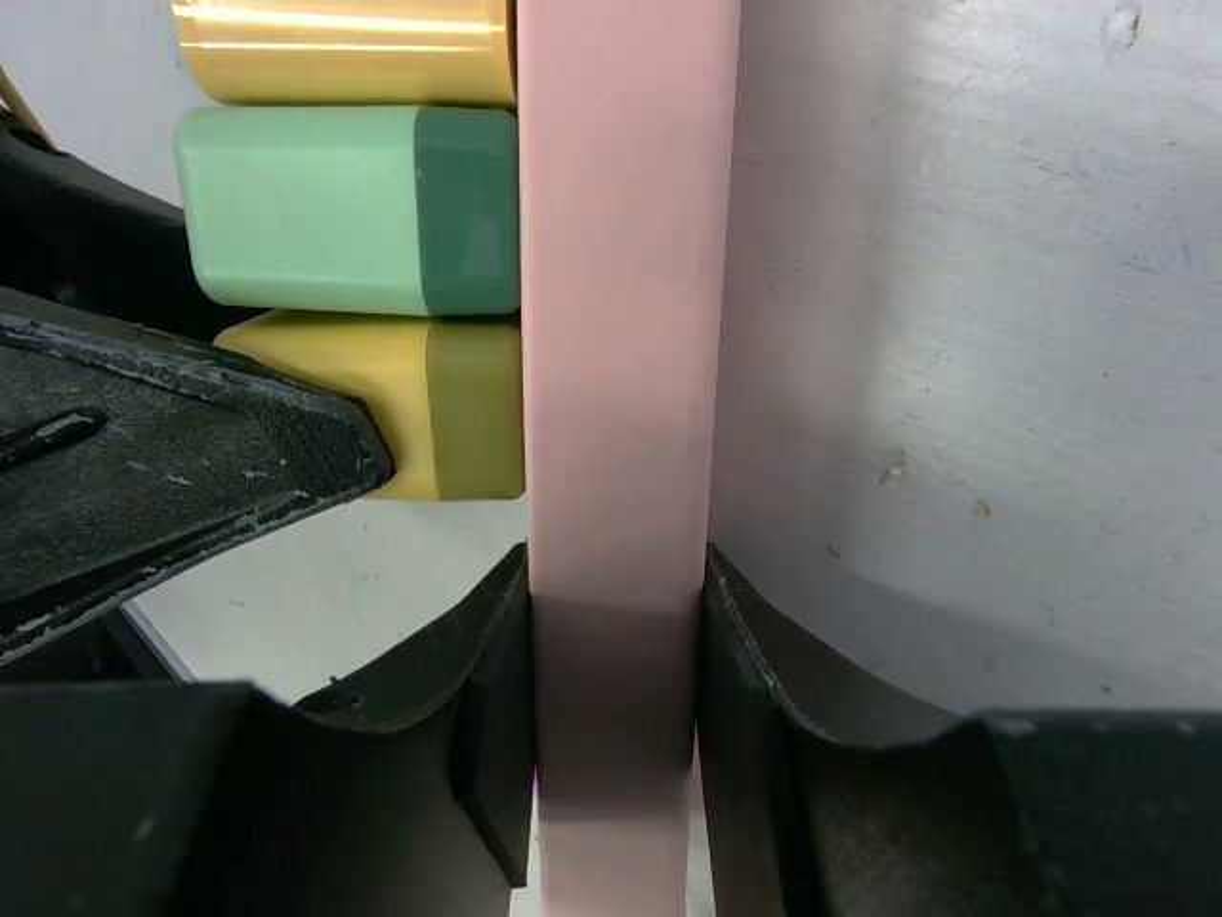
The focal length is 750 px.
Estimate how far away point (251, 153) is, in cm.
10.1
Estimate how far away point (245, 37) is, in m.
0.097
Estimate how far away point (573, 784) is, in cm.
12.5
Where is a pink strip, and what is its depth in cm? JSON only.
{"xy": [625, 81], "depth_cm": 9.4}
